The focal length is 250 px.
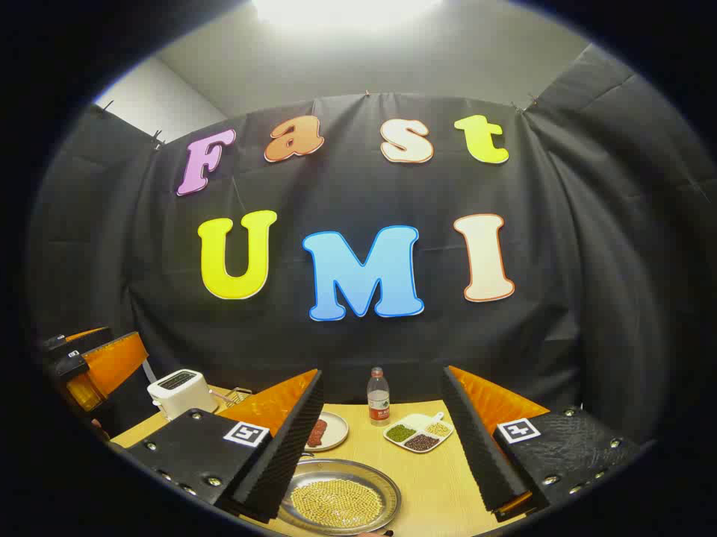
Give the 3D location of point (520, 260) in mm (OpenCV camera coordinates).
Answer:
(508, -32, 627)

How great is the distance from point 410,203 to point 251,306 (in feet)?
2.052

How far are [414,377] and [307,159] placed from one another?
893 millimetres

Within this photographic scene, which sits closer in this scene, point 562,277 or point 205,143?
point 562,277

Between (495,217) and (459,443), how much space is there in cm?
75.3

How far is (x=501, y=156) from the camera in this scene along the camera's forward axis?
65.8 centimetres

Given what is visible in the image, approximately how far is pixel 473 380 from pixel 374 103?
1.021m

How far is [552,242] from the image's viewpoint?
594 mm

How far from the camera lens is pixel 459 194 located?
678mm

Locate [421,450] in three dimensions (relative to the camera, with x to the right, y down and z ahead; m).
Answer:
(0.140, 0.498, 0.402)

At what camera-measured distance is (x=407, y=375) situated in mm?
672

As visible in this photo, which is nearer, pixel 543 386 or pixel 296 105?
pixel 543 386

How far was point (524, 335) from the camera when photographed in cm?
60.0

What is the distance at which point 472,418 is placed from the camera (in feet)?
0.236

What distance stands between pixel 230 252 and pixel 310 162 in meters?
0.437

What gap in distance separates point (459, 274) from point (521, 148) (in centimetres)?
62.6

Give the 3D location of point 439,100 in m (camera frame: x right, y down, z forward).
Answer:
(0.308, -0.788, 0.704)

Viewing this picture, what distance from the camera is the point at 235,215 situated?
73.5 cm

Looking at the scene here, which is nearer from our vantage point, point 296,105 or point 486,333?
point 486,333

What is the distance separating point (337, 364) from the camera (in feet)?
2.301

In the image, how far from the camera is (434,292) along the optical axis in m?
0.676
